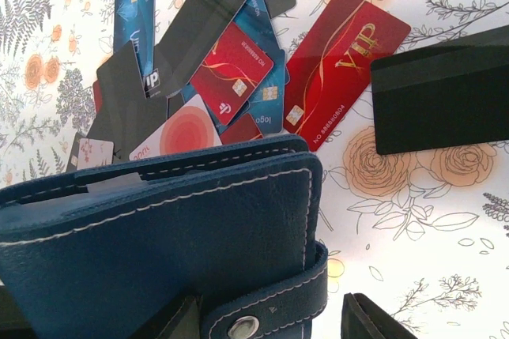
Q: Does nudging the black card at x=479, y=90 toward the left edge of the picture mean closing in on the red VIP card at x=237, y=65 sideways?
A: yes
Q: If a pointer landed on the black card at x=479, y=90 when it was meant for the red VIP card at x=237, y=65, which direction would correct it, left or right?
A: left
